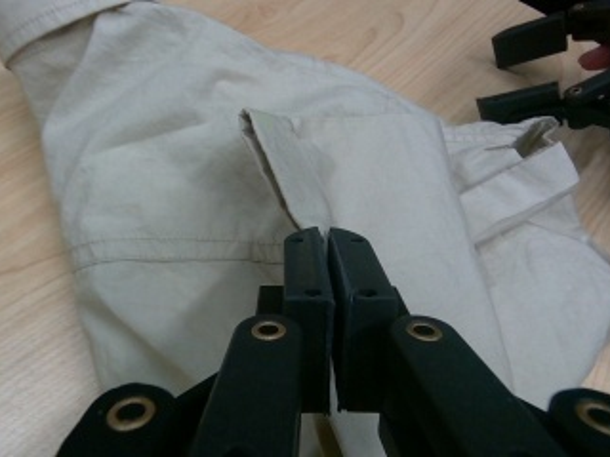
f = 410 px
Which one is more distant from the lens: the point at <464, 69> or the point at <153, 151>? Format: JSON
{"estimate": "point at <464, 69>"}
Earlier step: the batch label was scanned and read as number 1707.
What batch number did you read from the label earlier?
The batch number I read was 1707.
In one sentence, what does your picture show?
It shows black gripper jaws at a pale, partly folded piece of clothing on a wood-grain surface.
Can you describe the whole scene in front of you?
A pale beige or off-white garment with visible stitched seams lies rumpled and partly folded on a light wood-grain surface. My black gripper jaws are closed together over the fabric in the foreground. Another pair of black jaws is at the upper right, with a bit of a fingertip showing at the edge.
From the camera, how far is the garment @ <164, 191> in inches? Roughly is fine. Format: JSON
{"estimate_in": 6}
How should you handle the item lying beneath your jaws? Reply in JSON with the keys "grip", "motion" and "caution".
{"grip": "pinch an edge or a fold of the fabric between the jaw tips", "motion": "lift gently and move slowly so the fabric does not bunch up", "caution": "avoid pulling hard on the seams and keep clear of the other jaws nearby"}
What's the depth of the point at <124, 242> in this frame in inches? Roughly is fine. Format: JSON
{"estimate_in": 6}
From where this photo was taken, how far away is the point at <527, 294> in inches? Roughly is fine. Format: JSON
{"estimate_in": 7}
